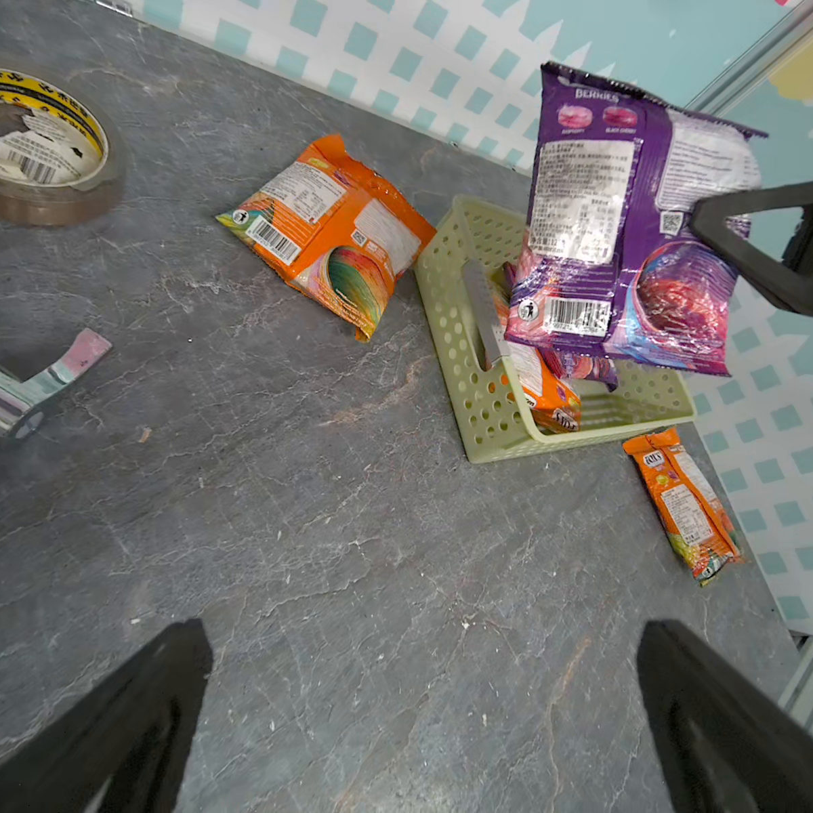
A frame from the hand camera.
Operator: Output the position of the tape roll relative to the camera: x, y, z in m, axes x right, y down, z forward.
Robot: (-0.213, -0.099, 0.250)
